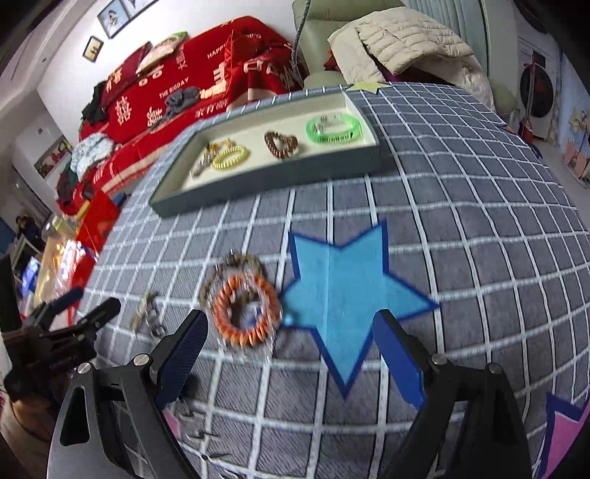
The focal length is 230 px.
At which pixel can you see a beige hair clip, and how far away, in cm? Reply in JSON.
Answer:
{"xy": [142, 313], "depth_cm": 19.8}

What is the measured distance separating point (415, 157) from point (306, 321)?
0.693 feet

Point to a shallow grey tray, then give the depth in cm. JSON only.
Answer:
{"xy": [258, 180], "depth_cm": 22.9}

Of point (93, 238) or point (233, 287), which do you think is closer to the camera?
point (233, 287)

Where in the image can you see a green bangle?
[333,128]

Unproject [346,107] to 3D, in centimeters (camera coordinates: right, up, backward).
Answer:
(9.8, 24.8, -32.3)

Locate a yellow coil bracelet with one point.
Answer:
[230,156]

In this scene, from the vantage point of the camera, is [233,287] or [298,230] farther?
[298,230]

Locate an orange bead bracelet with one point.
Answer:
[245,313]

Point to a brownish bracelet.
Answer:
(236, 263)

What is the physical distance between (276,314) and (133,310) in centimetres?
17.7

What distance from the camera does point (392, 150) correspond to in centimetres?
23.0

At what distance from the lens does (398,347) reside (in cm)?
7.9

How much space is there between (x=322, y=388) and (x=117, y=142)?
8.196 ft

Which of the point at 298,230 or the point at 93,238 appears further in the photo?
the point at 93,238

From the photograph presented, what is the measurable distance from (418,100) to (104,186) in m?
2.018

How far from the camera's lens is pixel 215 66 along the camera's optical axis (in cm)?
112.4

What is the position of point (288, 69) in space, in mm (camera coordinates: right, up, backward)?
(1, 974, -923)

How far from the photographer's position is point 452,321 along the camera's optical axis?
0.390 feet

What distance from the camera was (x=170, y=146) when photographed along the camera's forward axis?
46.9 cm

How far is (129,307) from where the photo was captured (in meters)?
0.211

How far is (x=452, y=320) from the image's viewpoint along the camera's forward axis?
12.0cm

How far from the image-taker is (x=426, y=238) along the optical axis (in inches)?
6.24
